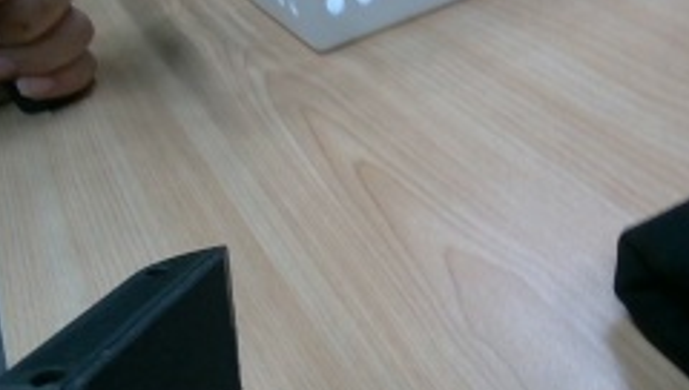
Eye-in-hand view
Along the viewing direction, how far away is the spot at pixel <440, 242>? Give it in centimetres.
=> 19.6
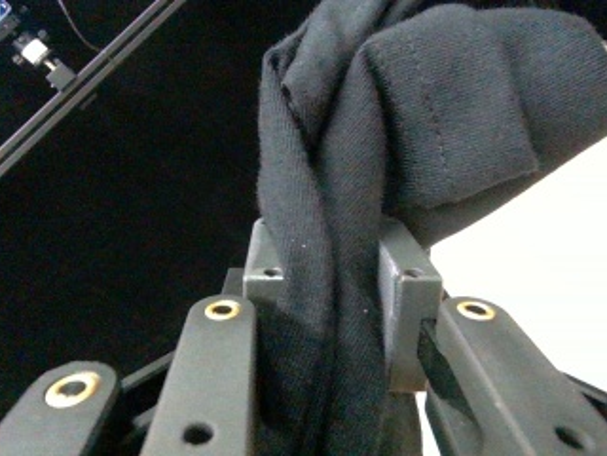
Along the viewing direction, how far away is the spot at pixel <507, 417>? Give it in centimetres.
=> 5.0
